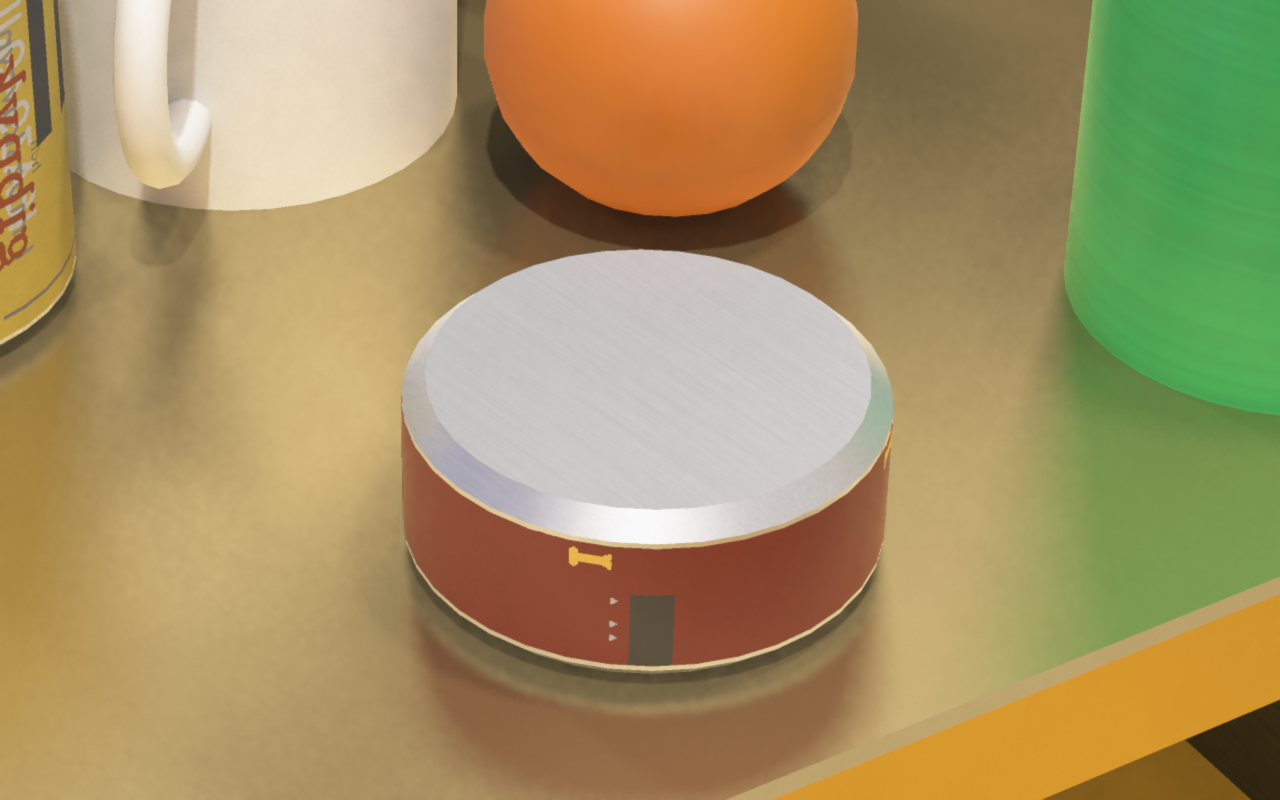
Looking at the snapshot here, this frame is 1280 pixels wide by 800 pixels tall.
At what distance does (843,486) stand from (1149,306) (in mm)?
101

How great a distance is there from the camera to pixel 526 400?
2.196ft

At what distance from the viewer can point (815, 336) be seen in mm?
687

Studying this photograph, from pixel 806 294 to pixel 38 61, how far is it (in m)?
0.146

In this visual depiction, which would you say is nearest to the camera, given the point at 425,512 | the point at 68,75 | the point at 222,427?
the point at 425,512

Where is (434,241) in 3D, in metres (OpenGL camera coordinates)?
(-0.040, 0.031, -0.771)

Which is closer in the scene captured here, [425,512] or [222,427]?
[425,512]

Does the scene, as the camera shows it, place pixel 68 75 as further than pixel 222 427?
Yes

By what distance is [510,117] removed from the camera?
2.507ft

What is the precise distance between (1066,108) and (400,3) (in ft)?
0.476

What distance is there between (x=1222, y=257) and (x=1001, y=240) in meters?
0.070

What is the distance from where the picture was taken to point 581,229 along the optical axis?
2.546 feet

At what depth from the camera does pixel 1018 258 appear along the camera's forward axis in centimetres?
77.2

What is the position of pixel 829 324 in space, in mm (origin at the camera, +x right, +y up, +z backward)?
(33, 13, -690)

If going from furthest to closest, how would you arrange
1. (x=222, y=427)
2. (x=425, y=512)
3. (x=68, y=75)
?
(x=68, y=75), (x=222, y=427), (x=425, y=512)

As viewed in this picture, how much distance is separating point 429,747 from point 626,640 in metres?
0.038

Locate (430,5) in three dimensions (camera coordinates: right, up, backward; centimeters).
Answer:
(-4.2, 7.8, -78.0)

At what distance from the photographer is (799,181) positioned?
79.2cm

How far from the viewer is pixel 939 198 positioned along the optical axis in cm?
78.9

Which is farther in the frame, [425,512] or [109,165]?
[109,165]

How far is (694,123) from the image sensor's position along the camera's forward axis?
741mm

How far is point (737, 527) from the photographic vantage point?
64.7cm

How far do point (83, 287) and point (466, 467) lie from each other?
0.130 meters
